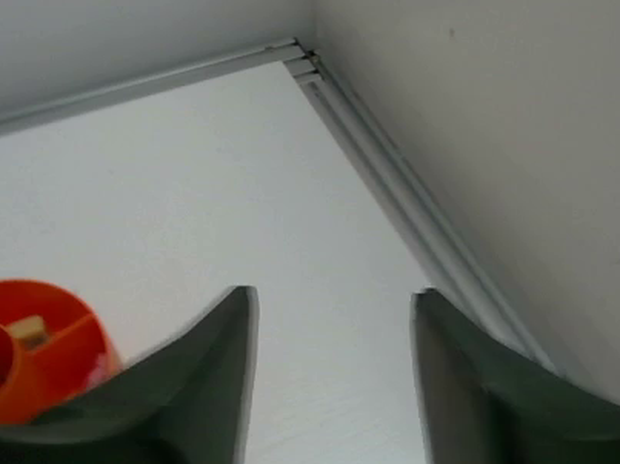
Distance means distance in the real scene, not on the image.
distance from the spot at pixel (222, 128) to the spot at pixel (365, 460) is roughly 356 millimeters
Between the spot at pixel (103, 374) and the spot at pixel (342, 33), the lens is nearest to the spot at pixel (103, 374).
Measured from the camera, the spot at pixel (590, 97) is 364 millimeters away.
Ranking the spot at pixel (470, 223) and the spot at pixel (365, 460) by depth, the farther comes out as the spot at pixel (470, 223).
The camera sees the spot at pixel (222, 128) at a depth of 622 millimeters.
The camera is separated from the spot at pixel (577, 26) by 354 millimeters.
